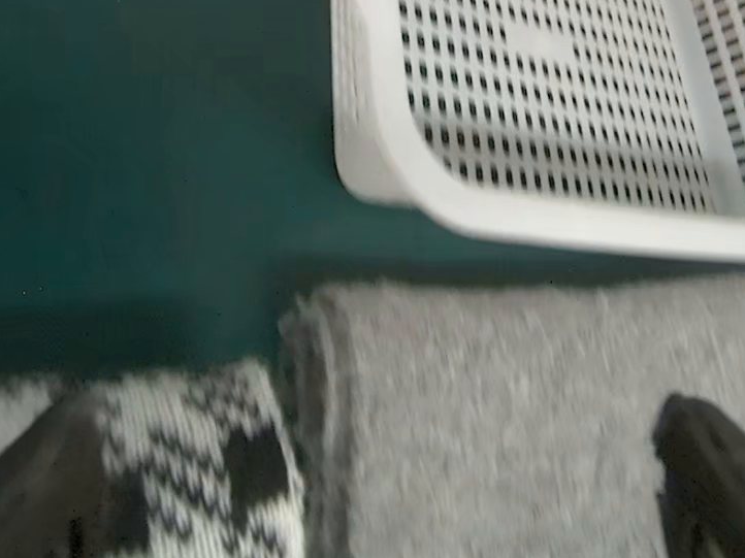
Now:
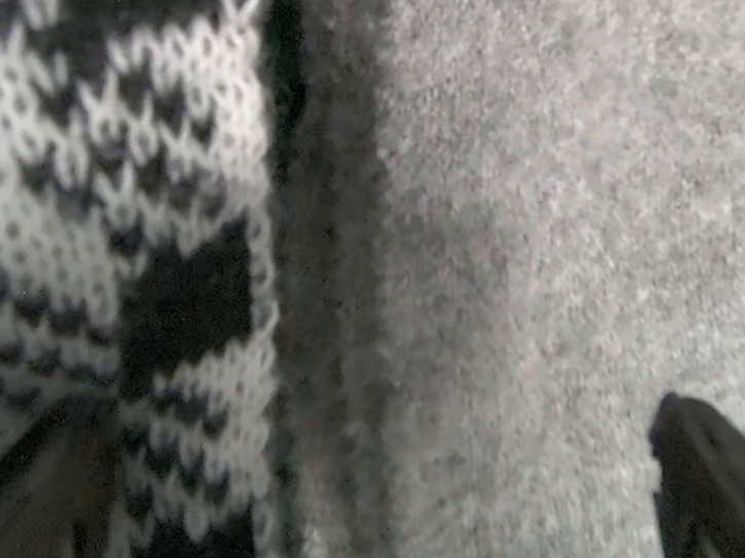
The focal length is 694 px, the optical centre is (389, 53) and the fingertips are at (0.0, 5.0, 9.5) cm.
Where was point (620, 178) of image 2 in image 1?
[484, 547]
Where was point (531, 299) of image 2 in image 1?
out of view
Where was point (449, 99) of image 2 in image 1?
[384, 511]
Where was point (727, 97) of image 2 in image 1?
[540, 488]
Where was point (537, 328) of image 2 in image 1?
out of view
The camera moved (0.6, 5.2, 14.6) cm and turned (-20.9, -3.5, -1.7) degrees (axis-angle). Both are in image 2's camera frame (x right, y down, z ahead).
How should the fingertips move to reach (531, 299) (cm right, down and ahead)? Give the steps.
In image 1: out of view, so can't triangulate
Depth ≈ 13.3 cm
Right of the camera ≈ 2.7 cm
Down from the camera ≈ 4.4 cm
From the fingertips = (right, down, depth) − fingertips = (2.7, 4.4, 13.3) − (0.0, 5.0, 9.5) = (2.7, -0.6, 3.8) cm
Would closing now pinch that exact spot? no
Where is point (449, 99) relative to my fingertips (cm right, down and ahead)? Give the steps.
In image 1: (384, 511)
Lens distortion: small, but non-square pixels can throw off triangulation
Depth ≈ 12.5 cm
Right of the camera = (x − centre x) × depth / focal length = (449 − 389) × 12.5 / 694 = 1.1 cm
Down from the camera = (y − centre y) × depth / focal length = (99 − 53) × 12.5 / 694 = 0.8 cm
From the fingertips = (right, down, depth) − fingertips = (1.1, 0.8, 12.5) − (0.0, 5.0, 9.5) = (1.1, -4.2, 3.0) cm
Would closing now pinch that exact spot? no
